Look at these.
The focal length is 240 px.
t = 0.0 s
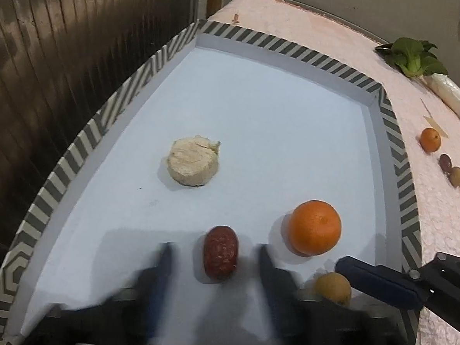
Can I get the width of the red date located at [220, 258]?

1.9 cm.

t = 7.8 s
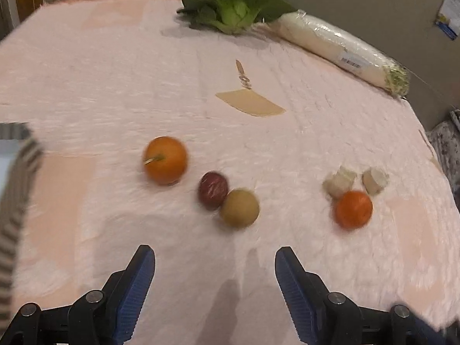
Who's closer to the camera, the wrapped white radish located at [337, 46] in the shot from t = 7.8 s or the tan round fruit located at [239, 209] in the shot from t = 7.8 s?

The tan round fruit.

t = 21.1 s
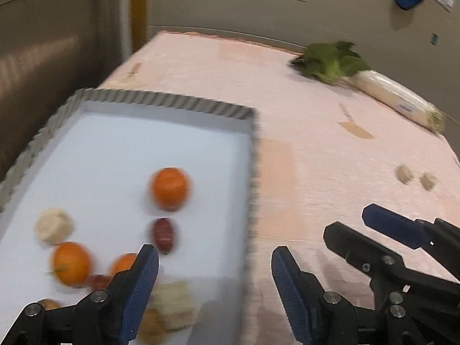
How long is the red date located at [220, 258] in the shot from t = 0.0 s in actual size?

3.0 cm.

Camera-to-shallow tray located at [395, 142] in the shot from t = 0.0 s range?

16.7 cm.

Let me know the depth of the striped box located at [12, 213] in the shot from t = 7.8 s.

11.7 cm.

